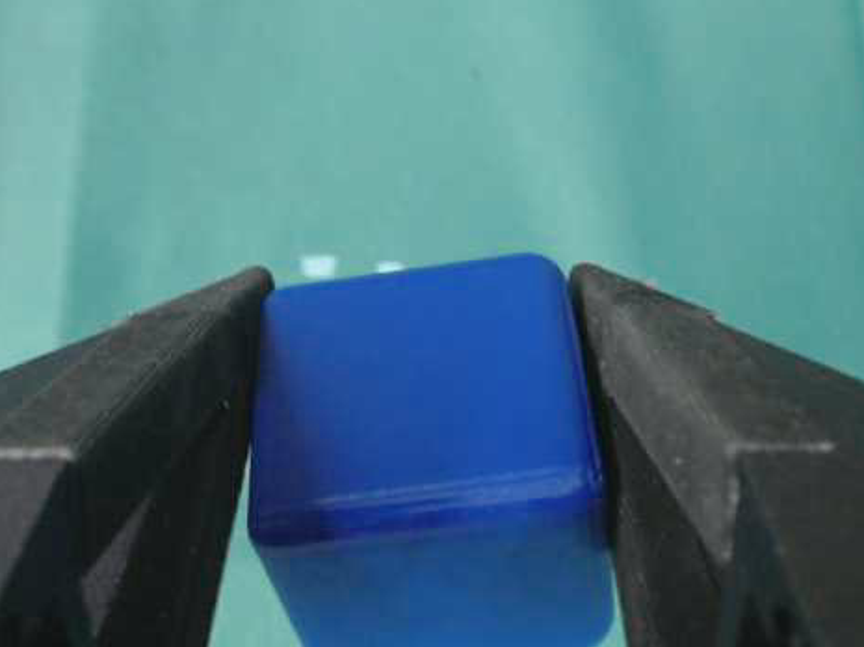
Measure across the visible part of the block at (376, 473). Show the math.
Physical size ~ 3.8 cm
Opposite edges: (249, 488), (598, 448)
Apparent size = sqrt((598 - 249)**2 + (488 - 448)**2) = 351 px
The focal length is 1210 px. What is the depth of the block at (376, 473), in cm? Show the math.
Distance from the camera = focal length * physical size / apparent size = 1210 * 3.8 / 351 = 13.1 cm
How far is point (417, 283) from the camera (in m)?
0.148
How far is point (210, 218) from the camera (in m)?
0.349
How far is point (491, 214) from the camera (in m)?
0.357
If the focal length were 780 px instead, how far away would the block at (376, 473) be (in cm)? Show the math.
Distance from the camera = focal length * physical size / apparent size = 780 * 3.8 / 351 = 8.4 cm
